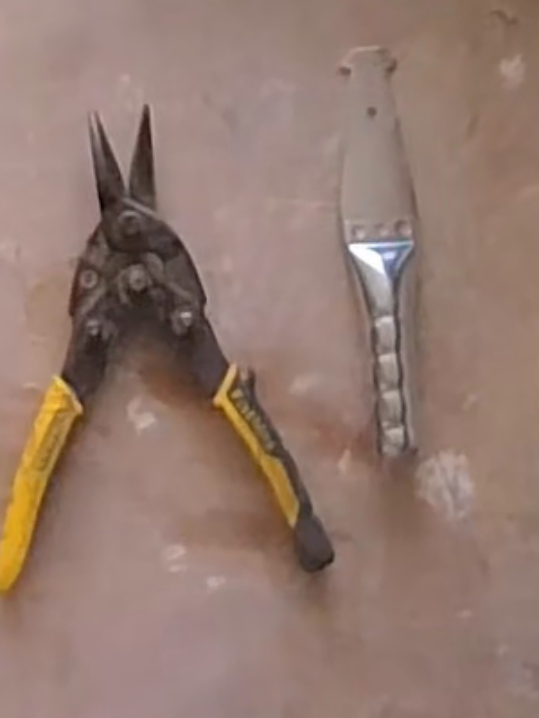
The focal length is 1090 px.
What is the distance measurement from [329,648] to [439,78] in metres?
0.292

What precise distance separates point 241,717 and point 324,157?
0.934 feet

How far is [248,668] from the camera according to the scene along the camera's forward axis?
551 mm

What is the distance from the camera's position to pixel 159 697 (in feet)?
1.789

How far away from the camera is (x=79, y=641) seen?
54.0cm

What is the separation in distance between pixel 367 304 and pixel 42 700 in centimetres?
25.6

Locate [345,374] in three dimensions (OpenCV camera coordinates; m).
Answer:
(0.037, 0.008, 0.555)

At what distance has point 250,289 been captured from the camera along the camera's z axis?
1.784 feet

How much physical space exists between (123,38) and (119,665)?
0.312 m

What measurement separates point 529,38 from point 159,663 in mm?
365

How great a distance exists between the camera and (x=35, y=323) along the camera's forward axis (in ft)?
1.750

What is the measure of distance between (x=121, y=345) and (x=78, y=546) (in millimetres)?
104

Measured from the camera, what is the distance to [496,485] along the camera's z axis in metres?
0.564

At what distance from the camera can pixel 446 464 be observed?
0.560 metres

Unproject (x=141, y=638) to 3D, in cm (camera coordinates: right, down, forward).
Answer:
(-6.5, 14.1, 54.4)

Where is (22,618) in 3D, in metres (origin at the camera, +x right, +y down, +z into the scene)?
(-0.124, 0.131, 0.537)

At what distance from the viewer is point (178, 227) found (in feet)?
1.746

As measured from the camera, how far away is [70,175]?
52.7 cm
